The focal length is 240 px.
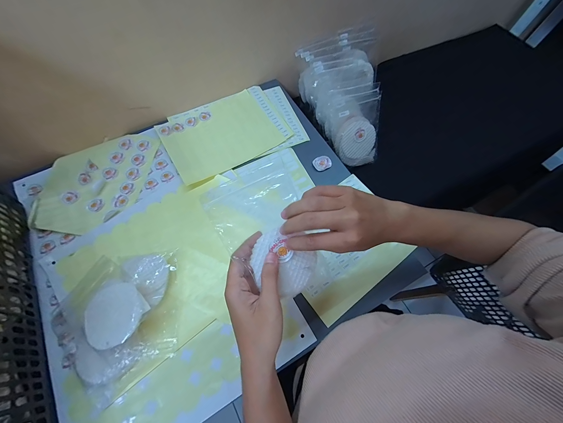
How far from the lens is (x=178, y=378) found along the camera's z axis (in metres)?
0.315

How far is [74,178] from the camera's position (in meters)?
0.431

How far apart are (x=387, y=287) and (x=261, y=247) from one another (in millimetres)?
234

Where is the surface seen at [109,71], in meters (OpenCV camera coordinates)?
(-0.288, -0.234, 0.401)

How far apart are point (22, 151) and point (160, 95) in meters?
0.250

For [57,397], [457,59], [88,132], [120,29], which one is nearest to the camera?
[57,397]

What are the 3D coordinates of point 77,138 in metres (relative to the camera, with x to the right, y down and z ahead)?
(-0.379, -0.135, 0.444)

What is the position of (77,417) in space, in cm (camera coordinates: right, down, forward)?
(-25.3, 25.4, 29.5)

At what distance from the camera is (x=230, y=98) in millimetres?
518

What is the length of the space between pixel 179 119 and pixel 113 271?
1.035 feet

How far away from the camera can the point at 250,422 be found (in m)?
0.229

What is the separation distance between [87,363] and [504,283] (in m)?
0.509

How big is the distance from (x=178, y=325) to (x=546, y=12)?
1.307 metres

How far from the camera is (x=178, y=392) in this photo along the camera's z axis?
0.308 metres

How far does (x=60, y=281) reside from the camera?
361mm

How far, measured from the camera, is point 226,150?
0.465 meters

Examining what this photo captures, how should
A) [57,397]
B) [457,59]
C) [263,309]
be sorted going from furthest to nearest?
[457,59] → [57,397] → [263,309]

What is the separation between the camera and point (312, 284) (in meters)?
0.363

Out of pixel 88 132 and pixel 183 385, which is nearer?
pixel 183 385

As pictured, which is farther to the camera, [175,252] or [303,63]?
[303,63]

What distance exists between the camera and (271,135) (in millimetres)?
477

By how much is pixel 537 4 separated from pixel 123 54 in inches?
45.65

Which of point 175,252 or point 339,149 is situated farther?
point 339,149
